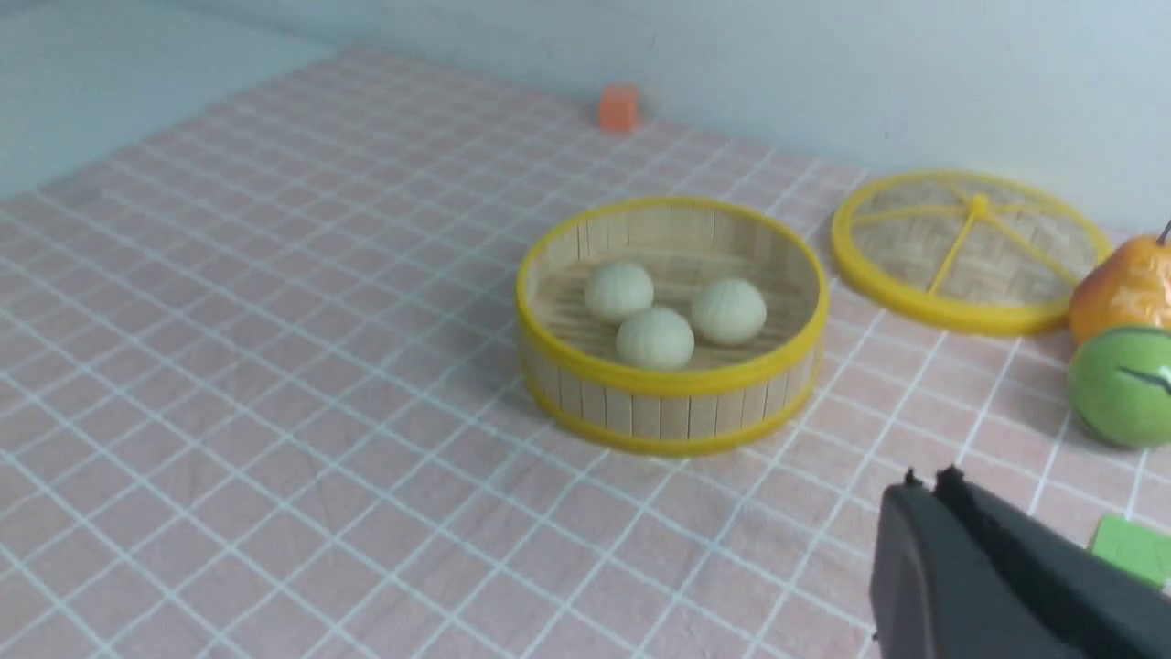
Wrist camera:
Q1. From where this photo was taken, how far away is the steamer basket seen at (x=697, y=410)? No need to be exact. Use a full sentence.
A1. The depth of the steamer basket seen at (x=697, y=410) is 524 mm.

Q2. will need to grip the steamer basket seen at (x=697, y=410), how wide is it
No need to be exact. Use a full sentence.
A2. In reality, the steamer basket seen at (x=697, y=410) is 201 mm wide.

